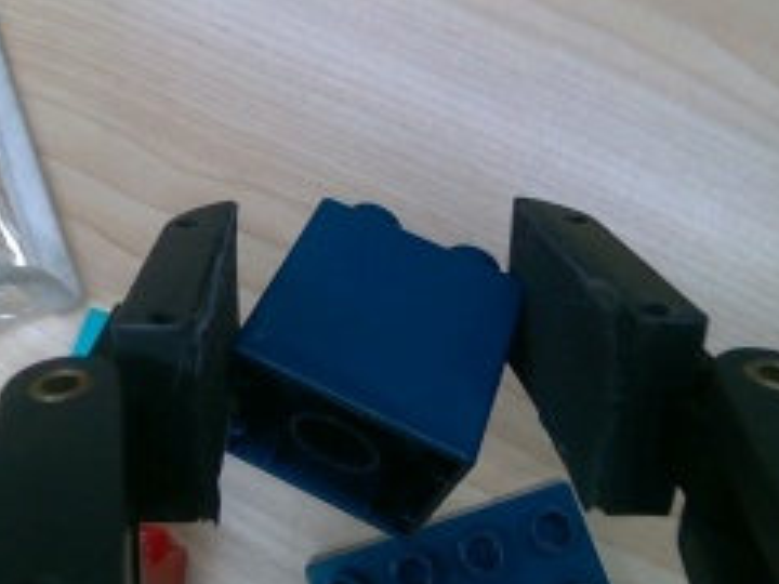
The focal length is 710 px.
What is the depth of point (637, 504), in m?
0.077
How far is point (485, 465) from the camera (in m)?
0.169
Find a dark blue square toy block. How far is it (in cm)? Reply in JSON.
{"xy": [371, 352], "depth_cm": 8.9}
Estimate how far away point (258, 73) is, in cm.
20.6
